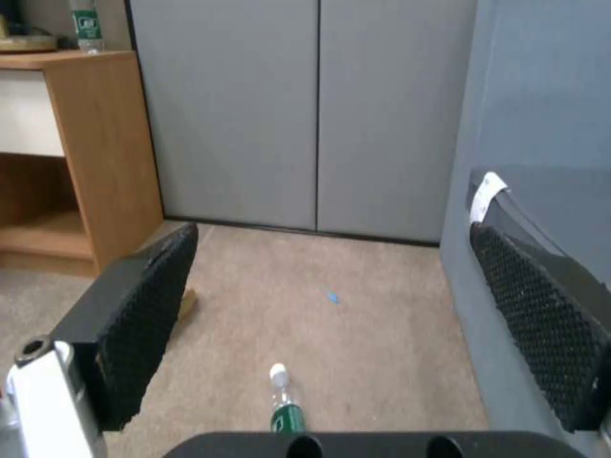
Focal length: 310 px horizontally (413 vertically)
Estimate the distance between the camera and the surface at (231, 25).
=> 87.5 cm
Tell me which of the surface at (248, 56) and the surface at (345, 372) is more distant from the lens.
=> the surface at (248, 56)
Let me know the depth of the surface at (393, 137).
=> 90.6 cm
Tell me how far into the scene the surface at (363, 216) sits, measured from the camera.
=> 101.9 cm
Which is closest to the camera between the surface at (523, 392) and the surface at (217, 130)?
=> the surface at (523, 392)
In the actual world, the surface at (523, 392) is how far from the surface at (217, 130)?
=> 91.5 cm
